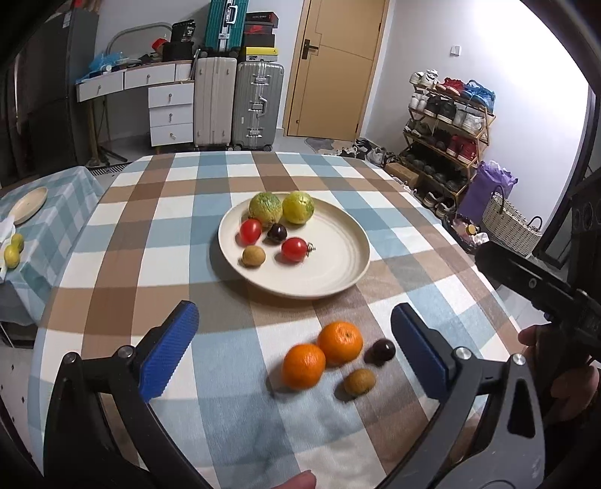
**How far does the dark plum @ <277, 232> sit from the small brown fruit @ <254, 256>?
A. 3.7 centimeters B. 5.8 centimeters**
B.

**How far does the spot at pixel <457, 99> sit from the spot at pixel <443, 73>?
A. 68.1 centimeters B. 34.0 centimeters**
A.

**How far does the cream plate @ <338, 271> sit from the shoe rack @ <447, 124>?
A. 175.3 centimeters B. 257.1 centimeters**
A.

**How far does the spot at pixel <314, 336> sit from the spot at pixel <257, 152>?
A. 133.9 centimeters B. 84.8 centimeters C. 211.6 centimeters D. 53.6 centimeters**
D.

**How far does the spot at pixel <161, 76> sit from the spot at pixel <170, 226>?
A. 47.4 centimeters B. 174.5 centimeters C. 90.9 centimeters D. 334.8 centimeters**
B.

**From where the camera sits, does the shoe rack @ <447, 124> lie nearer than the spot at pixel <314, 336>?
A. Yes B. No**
B.

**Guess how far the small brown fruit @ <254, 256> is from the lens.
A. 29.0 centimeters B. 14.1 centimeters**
A.

